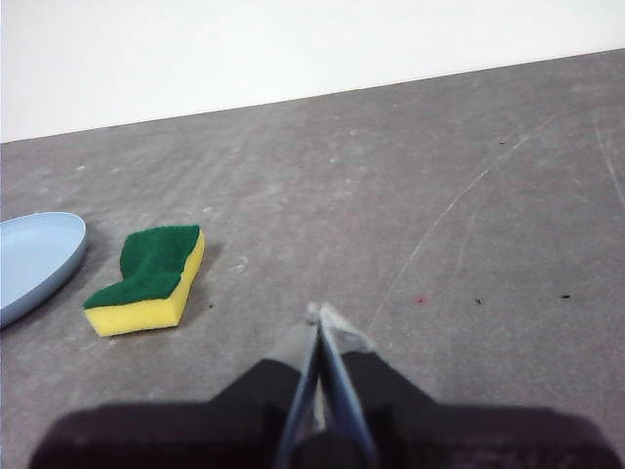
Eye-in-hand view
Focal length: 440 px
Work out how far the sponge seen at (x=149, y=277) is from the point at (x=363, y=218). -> 7.5 inches.
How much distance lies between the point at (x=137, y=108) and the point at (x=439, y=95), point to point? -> 21.8 inches.
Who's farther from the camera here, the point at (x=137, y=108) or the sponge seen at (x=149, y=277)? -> The point at (x=137, y=108).
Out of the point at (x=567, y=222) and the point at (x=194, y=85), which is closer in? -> The point at (x=567, y=222).
